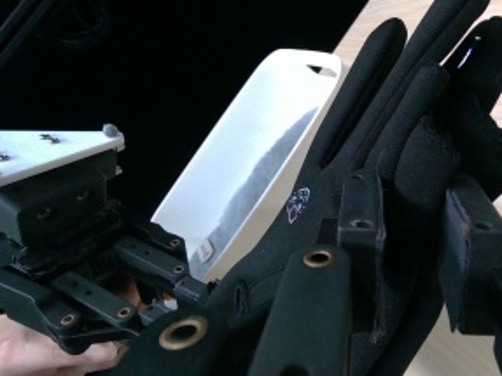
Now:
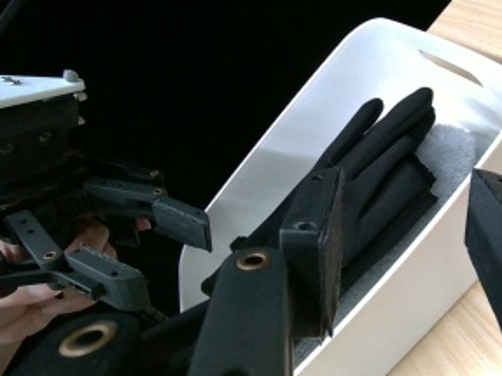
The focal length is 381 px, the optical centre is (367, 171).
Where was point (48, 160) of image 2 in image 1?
moved
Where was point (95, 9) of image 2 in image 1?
[56, 85]
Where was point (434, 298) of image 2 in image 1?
hidden
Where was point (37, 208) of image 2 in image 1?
moved
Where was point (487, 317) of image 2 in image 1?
hidden
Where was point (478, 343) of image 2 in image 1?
hidden
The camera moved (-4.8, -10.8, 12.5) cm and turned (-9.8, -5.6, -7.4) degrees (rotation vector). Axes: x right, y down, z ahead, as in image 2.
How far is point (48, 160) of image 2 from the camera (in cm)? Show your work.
Same point in image 1: it moved, so can't triangulate
Estimated depth ~ 23.2 cm
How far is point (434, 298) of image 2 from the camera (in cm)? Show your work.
Same point in image 1: hidden, so can't triangulate
Estimated depth ~ 22.6 cm
